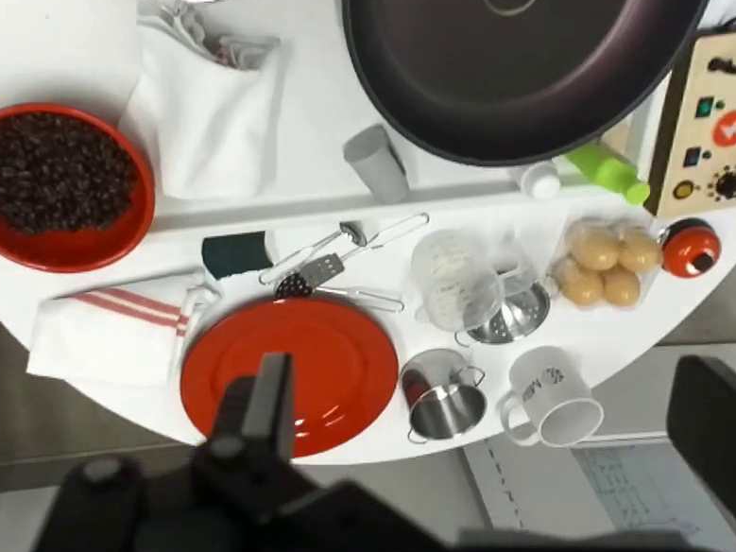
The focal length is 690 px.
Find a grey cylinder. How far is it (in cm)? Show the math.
Location: (370, 155)
Edge pixels: (359, 133), (394, 204)
Apparent size = sqrt((394 - 359)^2 + (204 - 133)^2) = 79 px
True size: about 7.4 cm
Distance = focal length * true size / apparent size = 690 * 7.4 / 79 = 64.6 cm
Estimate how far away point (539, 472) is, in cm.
158.2
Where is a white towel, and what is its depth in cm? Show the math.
Location: (110, 333)
Edge pixels: (29, 355), (195, 324)
Apparent size = sqrt((195 - 29)^2 + (355 - 324)^2) = 169 px
True size: about 17.4 cm
Distance = focal length * true size / apparent size = 690 * 17.4 / 169 = 71.0 cm
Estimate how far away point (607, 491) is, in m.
1.58
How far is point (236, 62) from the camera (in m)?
0.61
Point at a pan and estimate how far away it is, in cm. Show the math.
Location: (513, 49)
Edge pixels: (352, 62), (672, 62)
Apparent size = 672 - 352 = 320 px
True size: about 27.1 cm
Distance = focal length * true size / apparent size = 690 * 27.1 / 320 = 58.4 cm
